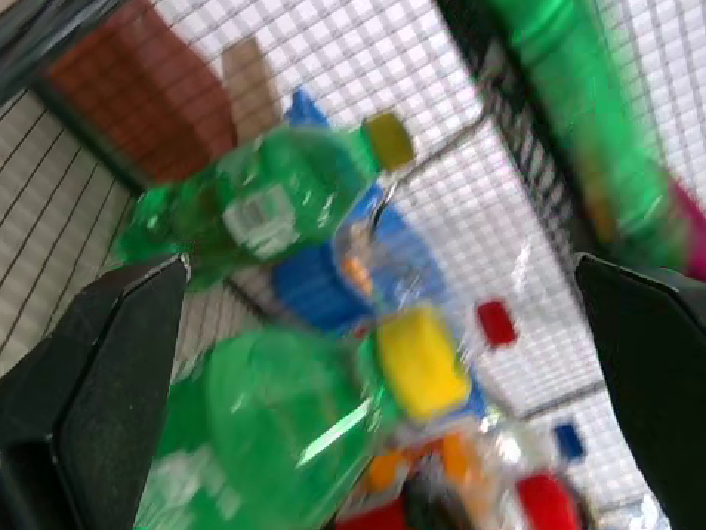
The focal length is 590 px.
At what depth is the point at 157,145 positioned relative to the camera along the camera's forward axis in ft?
1.095

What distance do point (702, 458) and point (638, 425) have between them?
1.5 centimetres

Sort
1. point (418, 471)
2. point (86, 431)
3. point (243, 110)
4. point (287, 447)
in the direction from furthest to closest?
point (243, 110) → point (418, 471) → point (287, 447) → point (86, 431)

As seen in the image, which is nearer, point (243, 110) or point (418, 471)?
point (418, 471)

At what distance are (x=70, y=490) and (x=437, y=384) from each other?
0.110 metres

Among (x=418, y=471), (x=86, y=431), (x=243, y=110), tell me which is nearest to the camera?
(x=86, y=431)

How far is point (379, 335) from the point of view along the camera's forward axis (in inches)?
6.27

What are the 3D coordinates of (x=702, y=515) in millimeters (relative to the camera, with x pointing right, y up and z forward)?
(44, -32, 75)

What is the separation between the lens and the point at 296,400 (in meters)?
0.159

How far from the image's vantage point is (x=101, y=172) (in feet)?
1.042

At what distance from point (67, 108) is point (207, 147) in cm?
8.0

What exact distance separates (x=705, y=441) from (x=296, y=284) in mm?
374

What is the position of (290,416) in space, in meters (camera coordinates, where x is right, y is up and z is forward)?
(-0.017, -0.040, 0.157)

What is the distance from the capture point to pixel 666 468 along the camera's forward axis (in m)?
0.081

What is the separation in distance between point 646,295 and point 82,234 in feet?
0.886

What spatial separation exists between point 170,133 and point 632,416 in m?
0.300

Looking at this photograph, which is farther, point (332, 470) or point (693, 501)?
point (332, 470)

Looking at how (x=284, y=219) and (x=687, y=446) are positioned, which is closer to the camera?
(x=687, y=446)

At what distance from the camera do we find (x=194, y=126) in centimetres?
33.3

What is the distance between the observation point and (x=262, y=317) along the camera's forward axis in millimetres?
422

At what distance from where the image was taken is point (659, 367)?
82 millimetres

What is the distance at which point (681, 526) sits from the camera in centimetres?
8.0

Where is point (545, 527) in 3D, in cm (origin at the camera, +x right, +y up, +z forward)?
(7.6, -10.4, 23.6)
